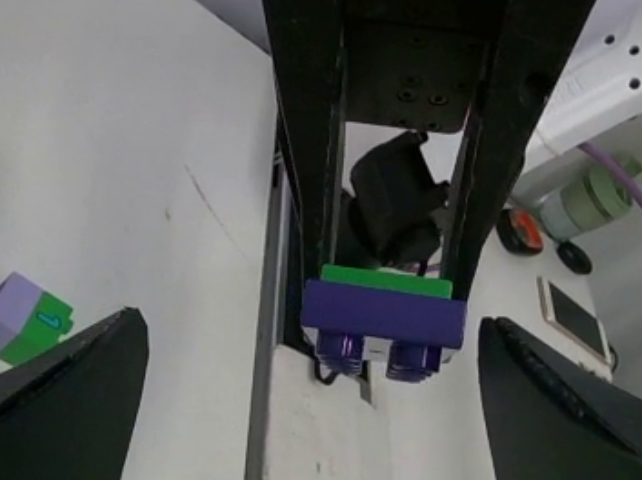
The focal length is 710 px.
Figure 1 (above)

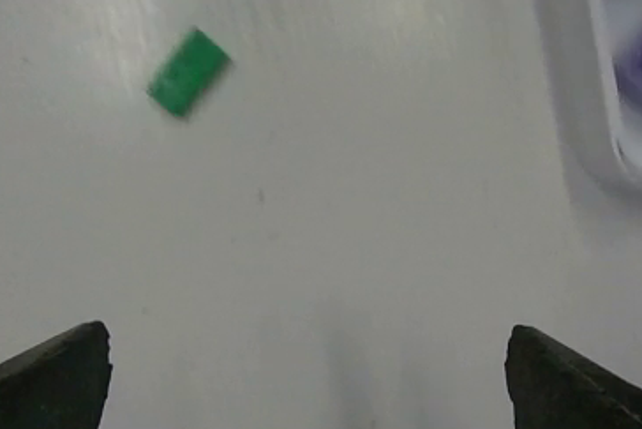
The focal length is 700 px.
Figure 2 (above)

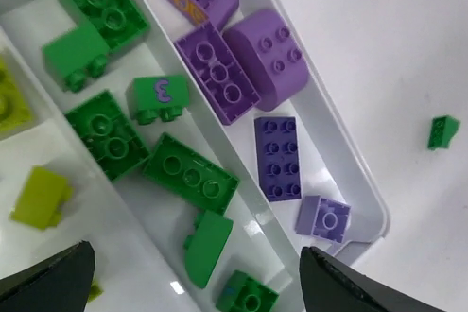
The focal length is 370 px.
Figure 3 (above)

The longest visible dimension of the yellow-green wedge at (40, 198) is 1.2 in.
